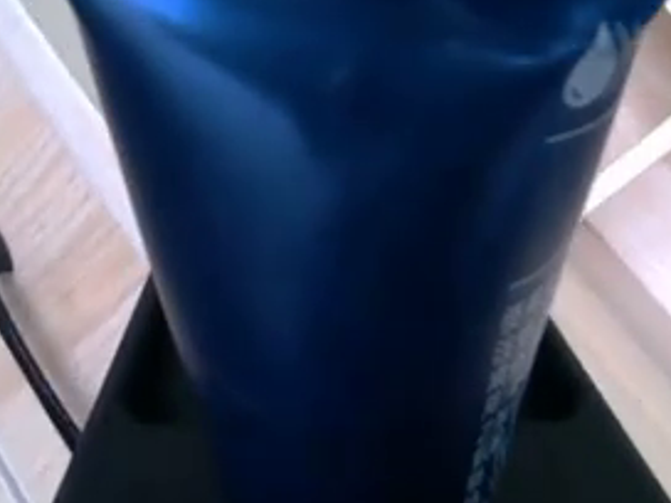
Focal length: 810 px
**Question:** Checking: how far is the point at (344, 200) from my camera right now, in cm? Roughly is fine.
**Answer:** 5 cm

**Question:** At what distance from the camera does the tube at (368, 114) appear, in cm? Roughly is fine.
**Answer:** 4 cm

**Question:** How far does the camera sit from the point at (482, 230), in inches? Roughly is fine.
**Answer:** 2 in

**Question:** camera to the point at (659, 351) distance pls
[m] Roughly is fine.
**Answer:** 0.58 m

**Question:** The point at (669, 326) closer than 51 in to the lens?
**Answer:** Yes

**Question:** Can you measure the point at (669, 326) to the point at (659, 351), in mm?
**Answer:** 74 mm

